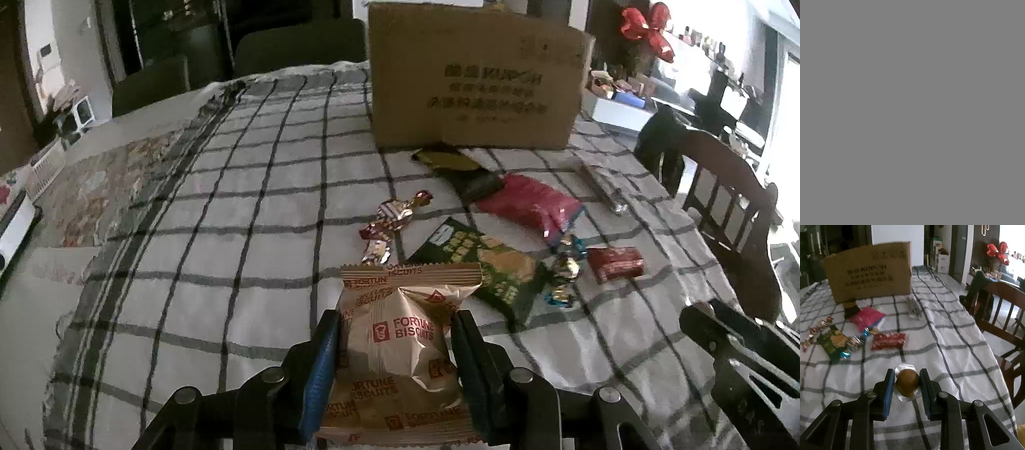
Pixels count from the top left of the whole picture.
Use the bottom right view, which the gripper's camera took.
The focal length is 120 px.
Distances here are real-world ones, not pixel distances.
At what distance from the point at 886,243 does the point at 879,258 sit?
4.3cm

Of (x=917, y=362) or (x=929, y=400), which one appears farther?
(x=917, y=362)

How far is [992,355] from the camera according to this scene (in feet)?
0.548

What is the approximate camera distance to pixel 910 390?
0.334 feet

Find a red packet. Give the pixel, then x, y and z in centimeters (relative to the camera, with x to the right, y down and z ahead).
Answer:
(888, 341), at (-3.4, 0.5, 17.2)

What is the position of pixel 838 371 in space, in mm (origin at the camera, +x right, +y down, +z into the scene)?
(-109, 51, 147)

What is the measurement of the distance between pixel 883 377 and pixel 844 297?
26.6 centimetres

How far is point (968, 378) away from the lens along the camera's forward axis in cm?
14.5

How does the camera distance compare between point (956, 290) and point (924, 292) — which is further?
point (956, 290)

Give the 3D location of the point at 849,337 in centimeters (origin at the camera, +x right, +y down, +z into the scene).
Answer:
(-11.5, -0.1, 19.9)

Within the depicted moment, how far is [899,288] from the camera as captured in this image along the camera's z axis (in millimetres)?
296

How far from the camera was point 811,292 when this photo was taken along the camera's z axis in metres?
0.436

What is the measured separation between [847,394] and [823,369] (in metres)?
0.064

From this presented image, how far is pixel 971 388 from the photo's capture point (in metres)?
0.135

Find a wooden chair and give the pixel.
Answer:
[1018, 326]

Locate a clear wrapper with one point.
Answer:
(906, 381)

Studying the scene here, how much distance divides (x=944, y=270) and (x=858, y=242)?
266.5 centimetres

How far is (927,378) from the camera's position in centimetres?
9.5

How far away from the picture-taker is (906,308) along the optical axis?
0.266 m
